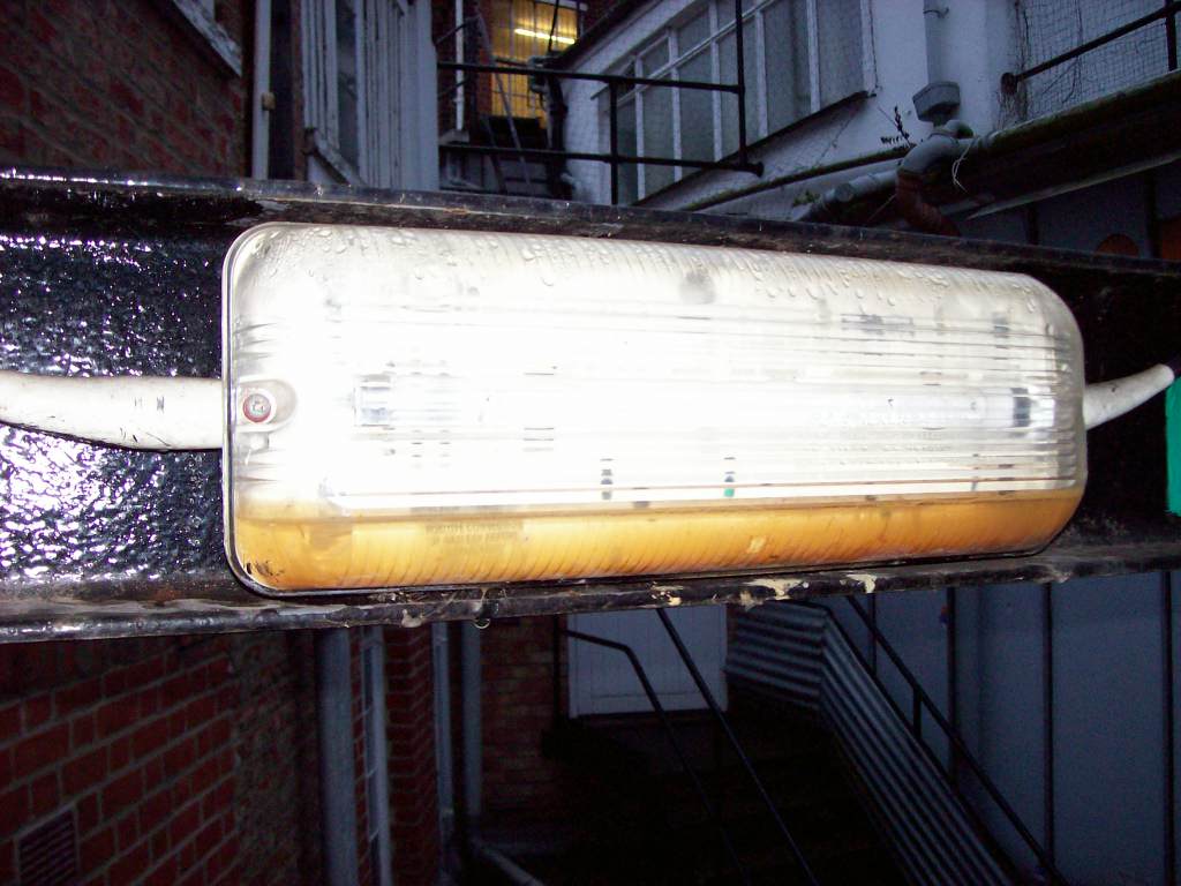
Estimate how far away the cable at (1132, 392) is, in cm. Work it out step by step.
Endpoints: (1082, 411), (1180, 368)
Actual span ≈ 5.4 cm
Span in pixels = √((1180 - 1082)² + (411 - 368)²) = 107 px
Focal length ≈ 1230 px
Distance from the camera = focal length × actual span / span in pixels = 1230 × 5.4 / 107 = 62.1 cm
